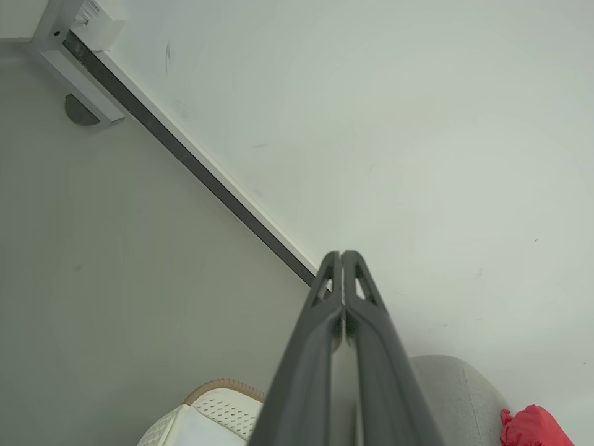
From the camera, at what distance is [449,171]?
26.12 inches

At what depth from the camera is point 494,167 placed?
633 mm

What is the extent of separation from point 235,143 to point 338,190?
10.72 inches

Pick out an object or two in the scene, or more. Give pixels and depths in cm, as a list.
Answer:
- clothing (533, 427): 46.9 cm

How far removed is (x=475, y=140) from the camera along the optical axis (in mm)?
618

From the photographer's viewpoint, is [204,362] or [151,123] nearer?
[204,362]

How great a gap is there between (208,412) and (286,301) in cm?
39.5

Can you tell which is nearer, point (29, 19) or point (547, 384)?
point (29, 19)

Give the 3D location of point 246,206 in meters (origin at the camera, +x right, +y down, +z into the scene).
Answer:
(-0.128, -0.042, 0.818)

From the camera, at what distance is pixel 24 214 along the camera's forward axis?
0.503m

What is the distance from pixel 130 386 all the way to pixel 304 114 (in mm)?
597

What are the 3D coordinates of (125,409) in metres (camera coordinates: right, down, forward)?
(-0.251, 0.273, 0.451)

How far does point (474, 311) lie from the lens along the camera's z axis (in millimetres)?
838

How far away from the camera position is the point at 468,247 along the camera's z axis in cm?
74.1

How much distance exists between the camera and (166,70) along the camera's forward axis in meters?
0.707

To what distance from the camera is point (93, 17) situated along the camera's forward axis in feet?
2.101

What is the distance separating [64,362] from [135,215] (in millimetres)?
291

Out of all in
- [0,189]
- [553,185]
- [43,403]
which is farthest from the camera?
[553,185]
